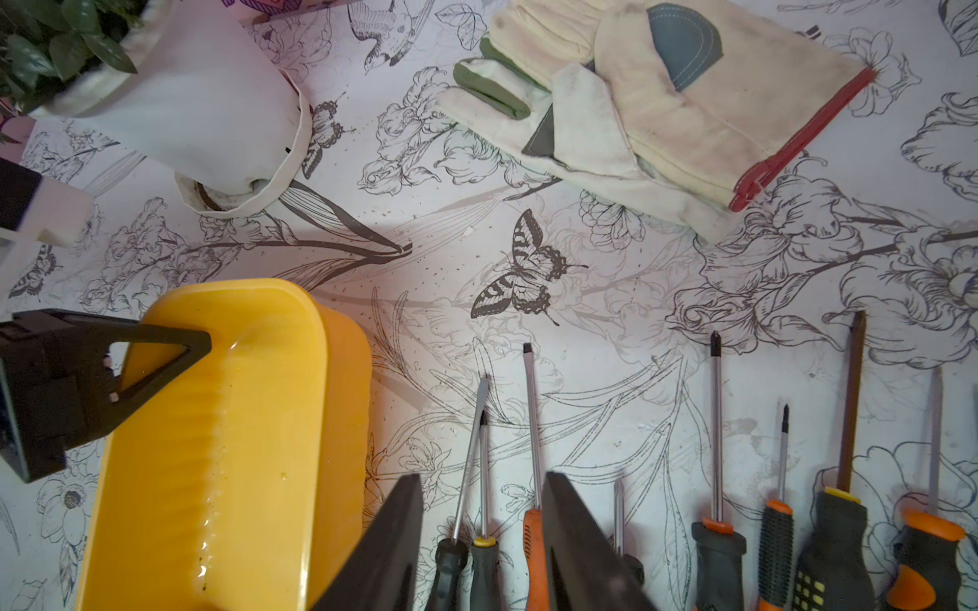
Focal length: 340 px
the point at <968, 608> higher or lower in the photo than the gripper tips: lower
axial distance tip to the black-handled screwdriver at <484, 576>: 5.6 centimetres
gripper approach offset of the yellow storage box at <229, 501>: 11.3 centimetres
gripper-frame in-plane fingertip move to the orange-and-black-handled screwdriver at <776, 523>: right: 15.9 centimetres; down: 9.6 centimetres
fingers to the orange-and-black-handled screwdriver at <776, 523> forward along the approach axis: 5.5 centimetres
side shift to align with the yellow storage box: left: 20.1 centimetres
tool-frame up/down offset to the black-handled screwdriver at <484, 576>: down: 14.8 centimetres
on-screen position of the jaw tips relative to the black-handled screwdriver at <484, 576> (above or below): above
